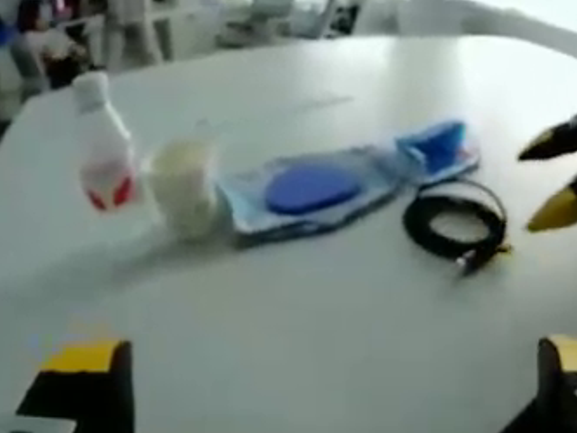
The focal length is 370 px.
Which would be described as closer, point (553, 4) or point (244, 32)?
point (553, 4)

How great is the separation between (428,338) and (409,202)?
187 millimetres

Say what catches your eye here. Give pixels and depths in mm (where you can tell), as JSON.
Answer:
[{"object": "paper cup", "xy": [183, 186], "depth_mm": 317}, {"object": "smaller blue packet", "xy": [437, 146], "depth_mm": 453}, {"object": "white round table", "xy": [282, 352], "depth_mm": 258}, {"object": "blue disc", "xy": [313, 190], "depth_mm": 405}, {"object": "coiled black cable", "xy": [456, 219]}, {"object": "red label", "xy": [120, 193], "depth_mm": 297}]

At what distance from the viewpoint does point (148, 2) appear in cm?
226.5

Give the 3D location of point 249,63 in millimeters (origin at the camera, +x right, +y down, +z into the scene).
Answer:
(-115, -417, 951)

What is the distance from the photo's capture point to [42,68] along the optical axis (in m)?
1.87

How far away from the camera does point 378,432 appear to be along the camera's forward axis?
0.660 ft

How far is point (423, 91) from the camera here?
2.397 ft

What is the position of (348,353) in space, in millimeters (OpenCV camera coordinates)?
(42, 101, 254)

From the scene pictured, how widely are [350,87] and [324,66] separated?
194 mm

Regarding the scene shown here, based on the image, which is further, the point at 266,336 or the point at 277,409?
the point at 266,336

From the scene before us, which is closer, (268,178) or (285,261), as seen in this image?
(285,261)

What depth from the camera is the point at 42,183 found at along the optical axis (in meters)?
0.47

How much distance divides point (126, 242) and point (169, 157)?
104 millimetres

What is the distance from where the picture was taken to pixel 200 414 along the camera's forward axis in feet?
0.71

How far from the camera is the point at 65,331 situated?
0.27 meters

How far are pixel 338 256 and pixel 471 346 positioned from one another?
147mm

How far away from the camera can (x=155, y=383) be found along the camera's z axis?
0.771 feet
